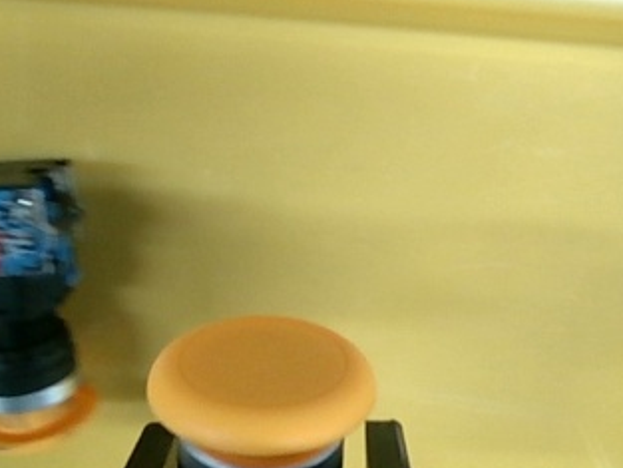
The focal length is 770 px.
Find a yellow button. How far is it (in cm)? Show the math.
Position in the image: (263, 389)
Endpoints: (148, 392), (375, 392)
Span in pixels = 375 - 148 = 227 px
Physical span ≈ 3.9 cm
Distance = focal length · physical span / span in pixels = 770 · 3.9 / 227 = 13.2 cm
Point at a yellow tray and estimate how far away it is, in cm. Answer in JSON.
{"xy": [612, 208], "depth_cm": 23.0}
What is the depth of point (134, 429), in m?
0.254
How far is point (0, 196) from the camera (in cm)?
19.9
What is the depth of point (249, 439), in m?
0.122
